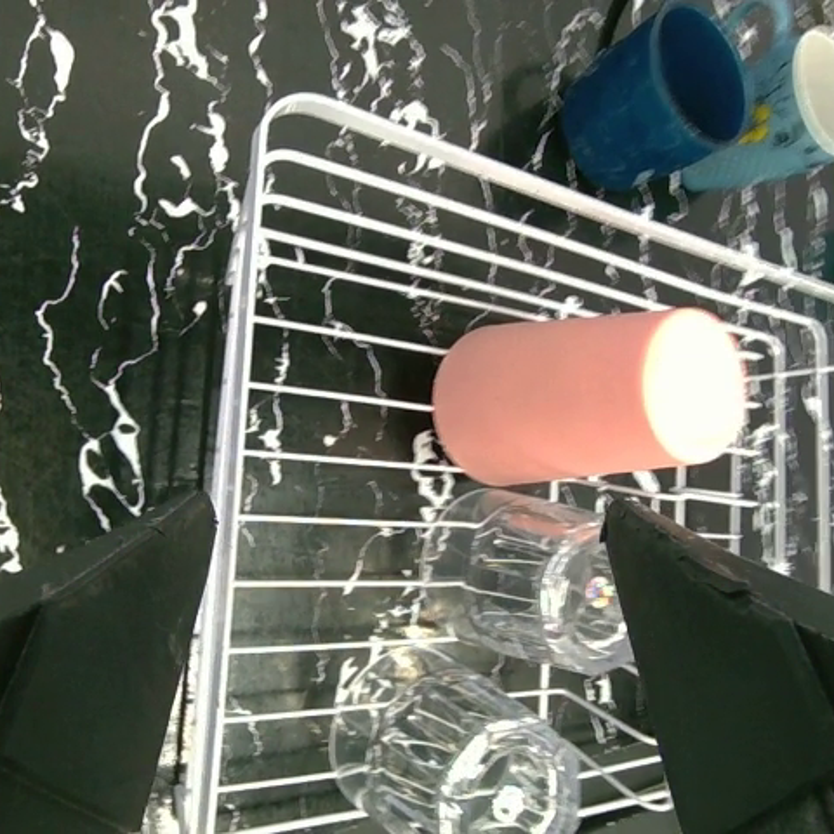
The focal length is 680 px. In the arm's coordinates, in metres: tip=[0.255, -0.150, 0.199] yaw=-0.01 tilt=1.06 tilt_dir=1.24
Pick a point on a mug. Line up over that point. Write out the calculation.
Mug: at (810, 120)
Spot straight below the gripper: (207, 500)
Error right in the image ≈ 0.324 m
Error up in the image ≈ 0.235 m
Image right, in the arm's axes = (cos(yaw), sin(yaw)) = (cos(-0.01), sin(-0.01)) = (1.000, -0.010)
Image up, in the arm's axes = (-sin(yaw), cos(yaw)) = (0.010, 1.000)
Move = error right * image right + error up * image up = 0.324 * (1.000, -0.010) + 0.235 * (0.010, 1.000) = (0.326, 0.232) m
Goal = tip + move = (0.255, -0.150) + (0.326, 0.232) = (0.581, 0.082) m
Length of the move = sqrt(0.326^2 + 0.232^2) = 0.400 m
Already lined up (within 0.02 m)? 0.400 >= 0.02, so no
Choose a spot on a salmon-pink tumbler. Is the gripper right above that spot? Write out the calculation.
Salmon-pink tumbler: at (575, 398)
Spot straight below the gripper: (207, 500)
Error right in the image ≈ 0.117 m
Error up in the image ≈ 0.043 m
Image right, in the arm's axes = (cos(yaw), sin(yaw)) = (cos(-0.01), sin(-0.01)) = (1.000, -0.010)
Image up, in the arm's axes = (-sin(yaw), cos(yaw)) = (0.010, 1.000)
Move = error right * image right + error up * image up = 0.117 * (1.000, -0.010) + 0.043 * (0.010, 1.000) = (0.117, 0.042) m
Goal = tip + move = (0.255, -0.150) + (0.117, 0.042) = (0.372, -0.108) m
Length of the move = sqrt(0.117^2 + 0.042^2) = 0.124 m
Lined up (within 0.02 m)? 0.124 >= 0.02, so no
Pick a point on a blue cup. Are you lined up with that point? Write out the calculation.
Blue cup: at (659, 103)
Spot straight below the gripper: (207, 500)
Error right in the image ≈ 0.217 m
Error up in the image ≈ 0.224 m
Image right, in the arm's axes = (cos(yaw), sin(yaw)) = (cos(-0.01), sin(-0.01)) = (1.000, -0.010)
Image up, in the arm's axes = (-sin(yaw), cos(yaw)) = (0.010, 1.000)
Move = error right * image right + error up * image up = 0.217 * (1.000, -0.010) + 0.224 * (0.010, 1.000) = (0.219, 0.222) m
Goal = tip + move = (0.255, -0.150) + (0.219, 0.222) = (0.474, 0.072) m
Length of the move = sqrt(0.219^2 + 0.222^2) = 0.312 m
Lined up (within 0.02 m)? 0.312 >= 0.02, so no
